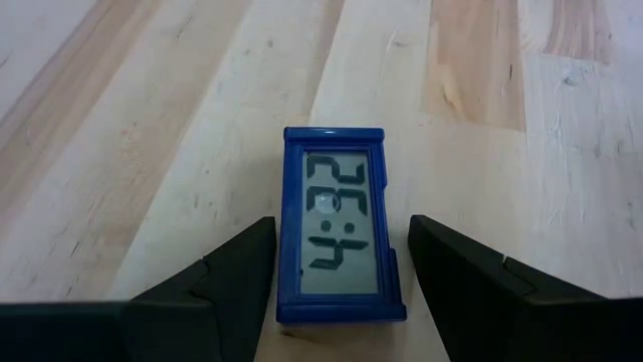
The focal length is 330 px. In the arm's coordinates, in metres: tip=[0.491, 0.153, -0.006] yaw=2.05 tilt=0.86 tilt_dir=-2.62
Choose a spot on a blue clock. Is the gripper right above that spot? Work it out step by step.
Blue clock: at (342, 227)
Where the gripper would land: (352, 236)
Gap right in the picture: about -0.003 m
Gap up in the picture: about -0.002 m
Picture right, in the arm's axes = (cos(yaw), sin(yaw)) = (cos(2.05), sin(2.05)) = (-0.461, 0.887)
Picture up, in the arm's axes = (-sin(yaw), cos(yaw)) = (-0.887, -0.461)
Move = gap right * picture right + gap up * picture up = -0.003 * (-0.461, 0.887) + (-0.002) * (-0.887, -0.461) = (0.003, -0.002) m
Target = tip + move = (0.491, 0.153) + (0.003, -0.002) = (0.494, 0.151) m
Length of the move = sqrt(0.003^2 + (-0.002)^2) = 0.004 m
Lined up (within 0.02 m)? 0.004 < 0.02, so yes
